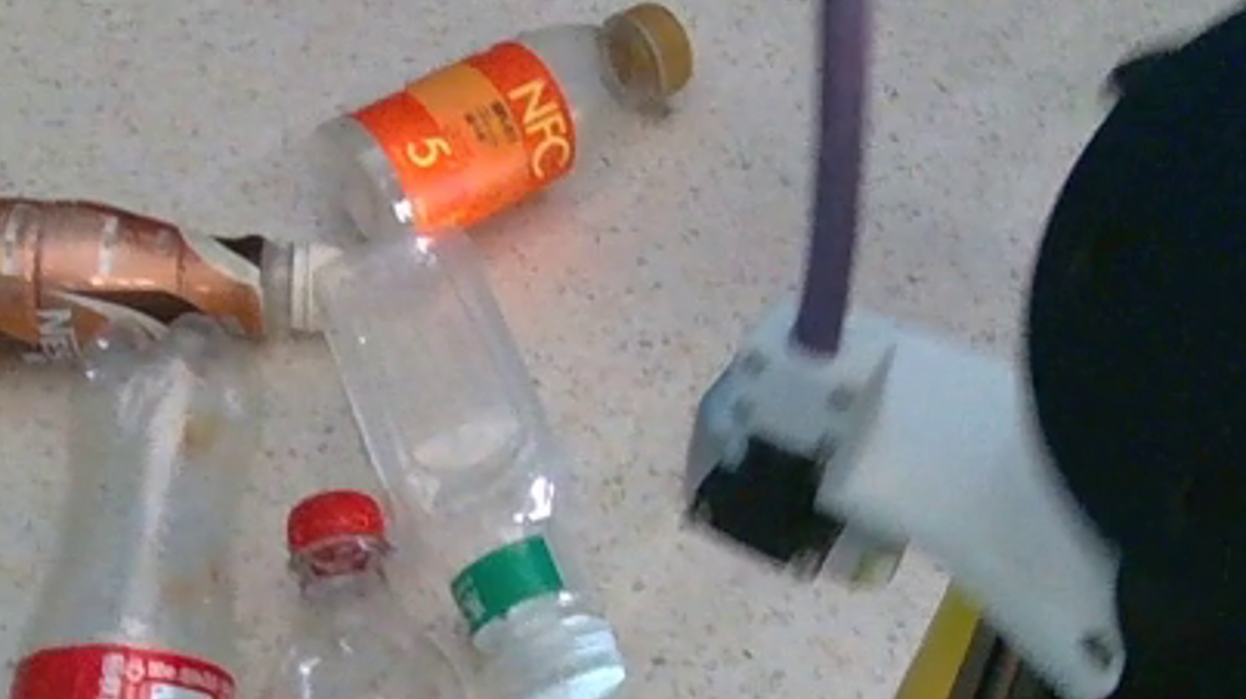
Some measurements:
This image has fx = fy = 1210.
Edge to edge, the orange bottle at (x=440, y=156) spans 5.4 cm.
